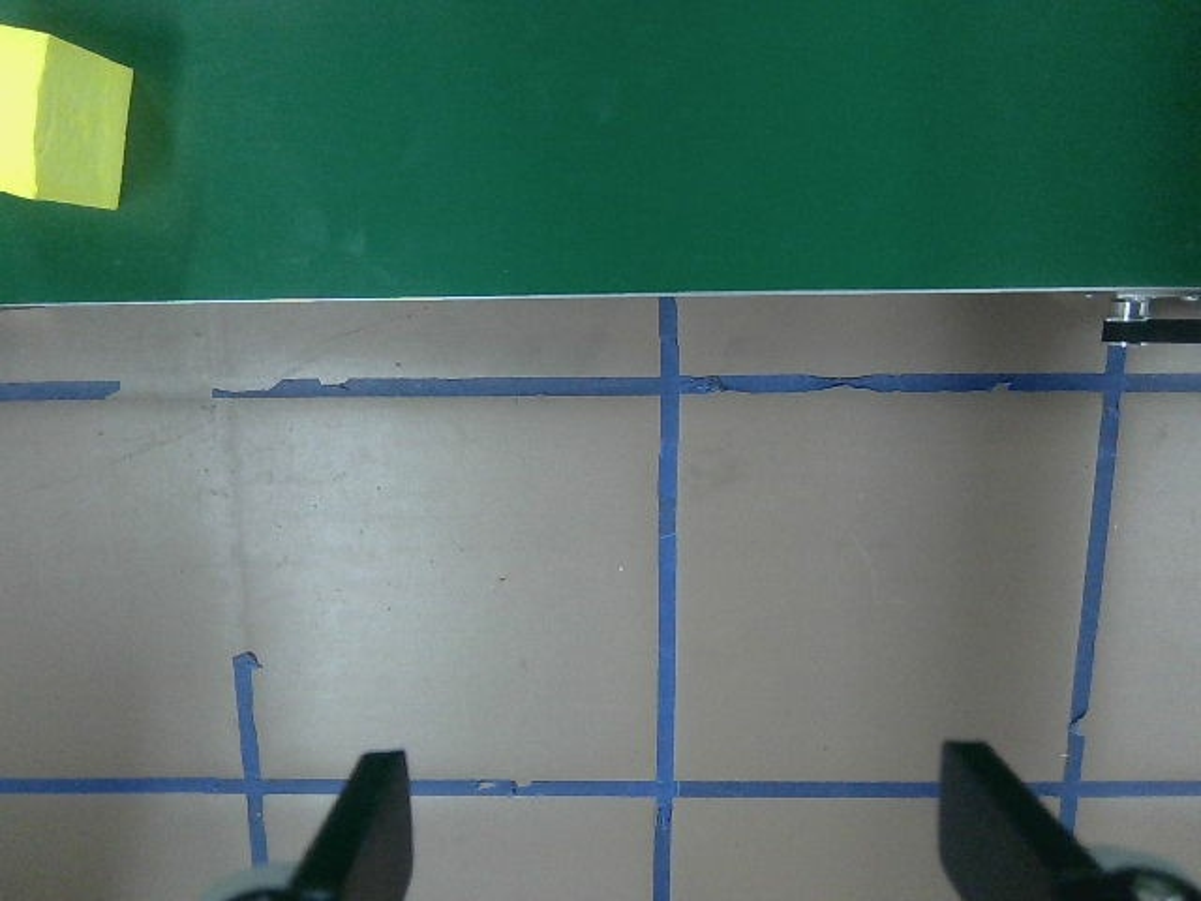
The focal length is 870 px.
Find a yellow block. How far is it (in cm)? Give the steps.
Position in the image: (62, 117)
Opposite edges: (50, 201), (68, 43)
Span in pixels = sqrt((68 - 50)^2 + (201 - 43)^2) = 159 px
Actual span: about 6.3 cm
Distance = focal length * actual span / span in pixels = 870 * 6.3 / 159 = 34.5 cm
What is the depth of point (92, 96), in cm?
36.0
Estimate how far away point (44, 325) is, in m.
0.474
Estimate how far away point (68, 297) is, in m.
0.396
